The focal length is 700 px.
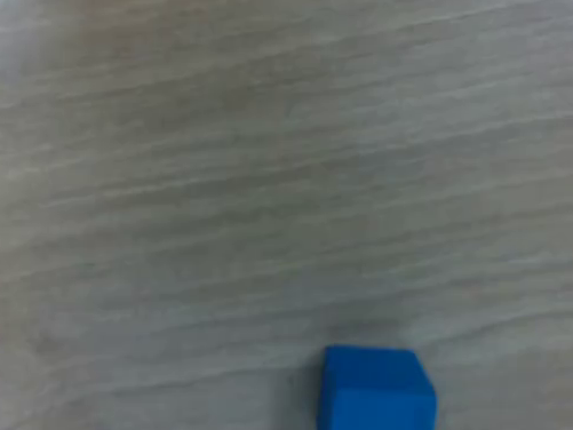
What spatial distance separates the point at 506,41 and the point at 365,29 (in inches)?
1.40

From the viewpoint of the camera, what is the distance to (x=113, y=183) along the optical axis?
0.18 meters

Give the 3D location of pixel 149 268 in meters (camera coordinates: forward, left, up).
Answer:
(0.188, 0.037, -0.014)

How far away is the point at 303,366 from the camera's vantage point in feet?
0.64

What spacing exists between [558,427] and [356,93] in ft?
0.36

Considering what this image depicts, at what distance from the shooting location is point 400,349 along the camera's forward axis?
0.20m

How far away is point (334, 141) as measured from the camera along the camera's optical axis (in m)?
0.18

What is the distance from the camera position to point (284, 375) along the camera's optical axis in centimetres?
19.6

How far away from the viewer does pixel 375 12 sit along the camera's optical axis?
0.18m

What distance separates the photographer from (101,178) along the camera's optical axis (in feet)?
0.60

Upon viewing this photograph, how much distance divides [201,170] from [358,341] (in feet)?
0.21

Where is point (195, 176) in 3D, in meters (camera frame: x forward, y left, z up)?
(0.183, 0.024, 0.010)

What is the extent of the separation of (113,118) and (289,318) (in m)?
0.07

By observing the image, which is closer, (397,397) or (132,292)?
(397,397)

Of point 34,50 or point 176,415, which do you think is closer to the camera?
point 34,50

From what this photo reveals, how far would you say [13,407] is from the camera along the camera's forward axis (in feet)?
0.64

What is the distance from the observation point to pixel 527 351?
0.648 ft

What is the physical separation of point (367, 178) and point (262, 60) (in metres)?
0.04

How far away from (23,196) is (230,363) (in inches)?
2.83

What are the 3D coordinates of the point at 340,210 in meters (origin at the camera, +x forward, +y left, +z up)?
(0.187, -0.014, 0.001)
